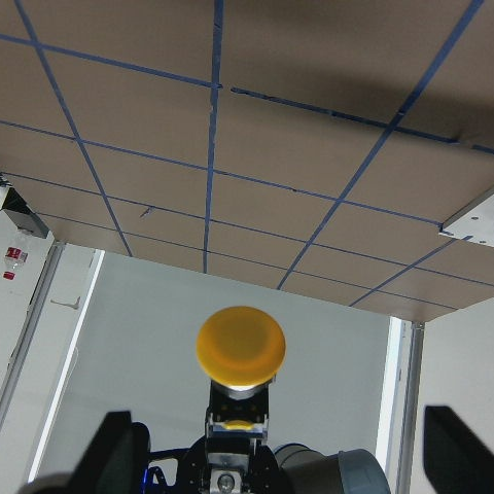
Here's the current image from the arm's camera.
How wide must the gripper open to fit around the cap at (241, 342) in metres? 0.039 m
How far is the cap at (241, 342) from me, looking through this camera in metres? 0.213 m
